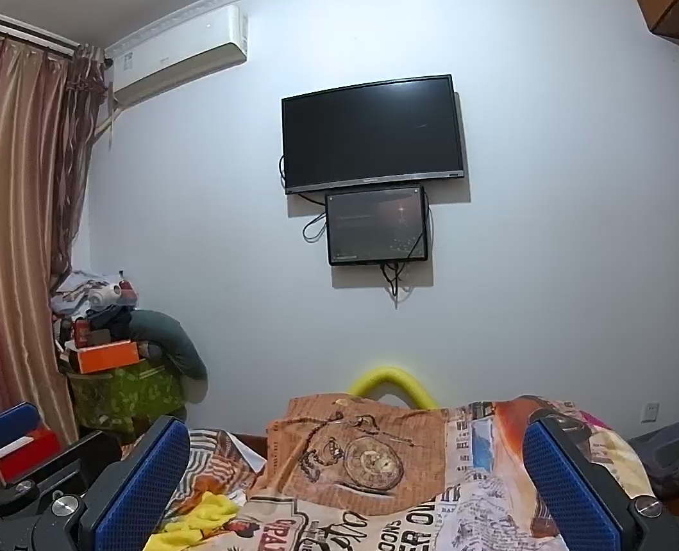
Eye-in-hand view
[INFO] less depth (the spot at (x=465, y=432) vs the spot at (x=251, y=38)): The spot at (x=465, y=432)
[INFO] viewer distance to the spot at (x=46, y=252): 5ft
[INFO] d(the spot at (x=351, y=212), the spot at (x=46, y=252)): 5ft
